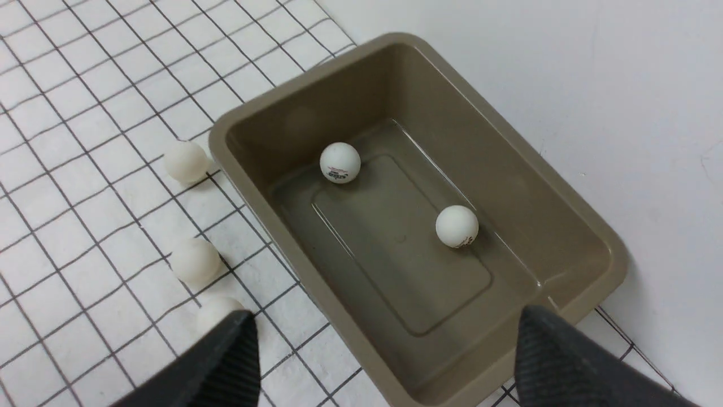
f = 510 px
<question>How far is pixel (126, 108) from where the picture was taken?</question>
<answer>548 millimeters</answer>
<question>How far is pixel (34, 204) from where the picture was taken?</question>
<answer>487 millimeters</answer>
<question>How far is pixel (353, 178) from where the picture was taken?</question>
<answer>515 millimeters</answer>
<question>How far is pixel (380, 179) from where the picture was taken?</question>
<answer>532 millimeters</answer>
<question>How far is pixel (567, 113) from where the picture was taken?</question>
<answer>406 millimeters</answer>
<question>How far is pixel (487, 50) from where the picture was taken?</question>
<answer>442 millimeters</answer>
